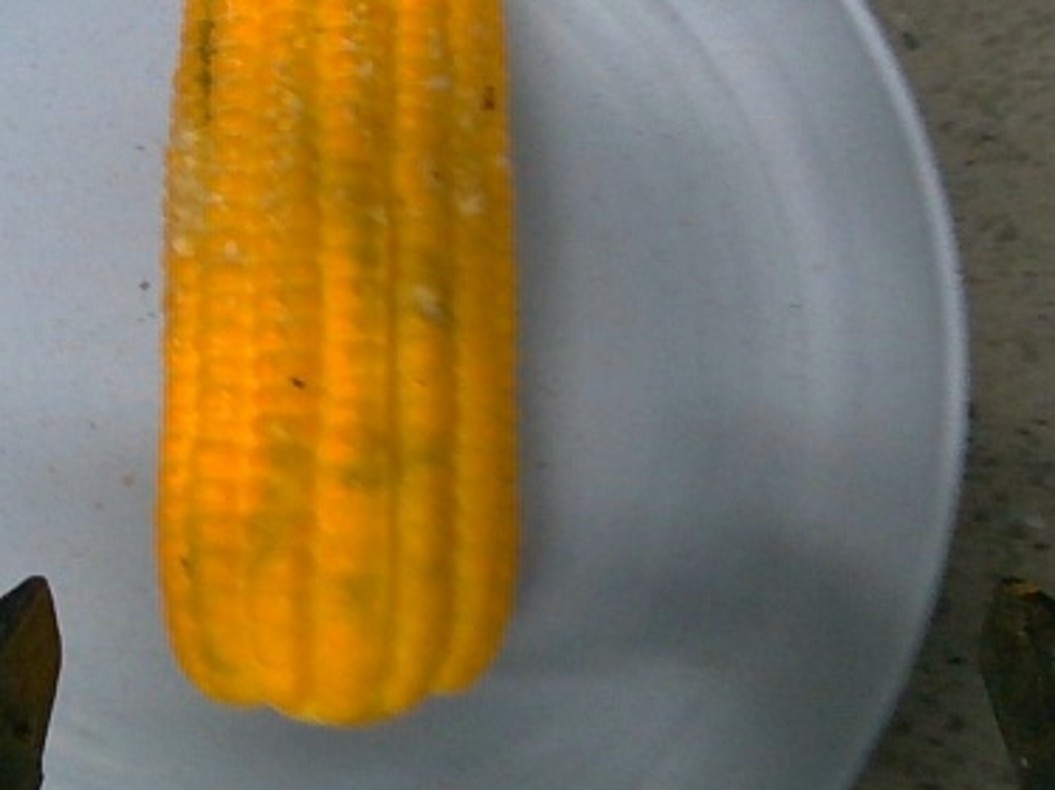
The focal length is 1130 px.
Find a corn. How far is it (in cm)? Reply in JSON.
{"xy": [339, 441], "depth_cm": 13.6}
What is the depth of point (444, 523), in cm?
14.0
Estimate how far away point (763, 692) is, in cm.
16.7
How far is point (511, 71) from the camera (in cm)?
19.2
